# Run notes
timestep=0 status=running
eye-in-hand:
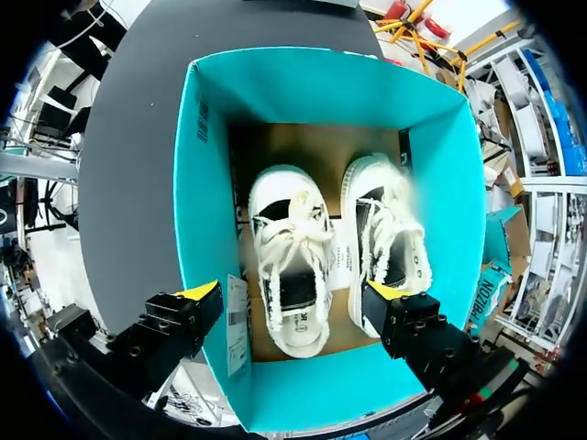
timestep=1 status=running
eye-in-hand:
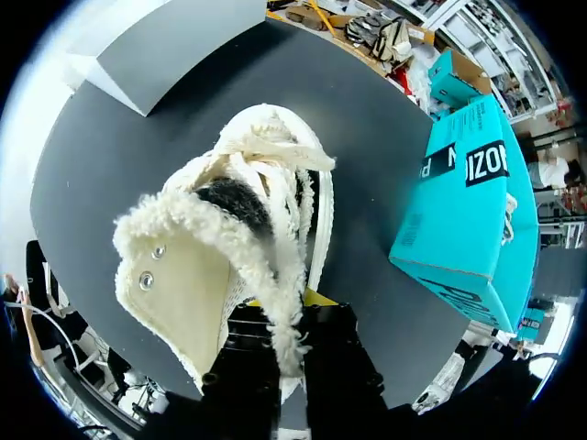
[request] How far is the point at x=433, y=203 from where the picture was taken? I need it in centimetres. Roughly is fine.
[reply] 20
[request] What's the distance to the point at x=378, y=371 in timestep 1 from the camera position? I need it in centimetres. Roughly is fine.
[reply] 24
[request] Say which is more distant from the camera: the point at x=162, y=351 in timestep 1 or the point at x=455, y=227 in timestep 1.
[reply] point at x=162, y=351 in timestep 1
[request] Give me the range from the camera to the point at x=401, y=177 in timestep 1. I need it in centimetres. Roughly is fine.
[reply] 25
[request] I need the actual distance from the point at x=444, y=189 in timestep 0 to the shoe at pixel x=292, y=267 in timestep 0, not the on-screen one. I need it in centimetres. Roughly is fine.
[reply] 21
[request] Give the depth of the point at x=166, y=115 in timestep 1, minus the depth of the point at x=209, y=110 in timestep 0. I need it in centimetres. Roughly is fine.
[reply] 5
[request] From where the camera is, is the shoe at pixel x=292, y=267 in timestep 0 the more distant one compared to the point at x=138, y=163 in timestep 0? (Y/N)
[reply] N
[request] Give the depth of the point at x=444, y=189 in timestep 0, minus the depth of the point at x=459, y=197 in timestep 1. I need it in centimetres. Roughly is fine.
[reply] 3
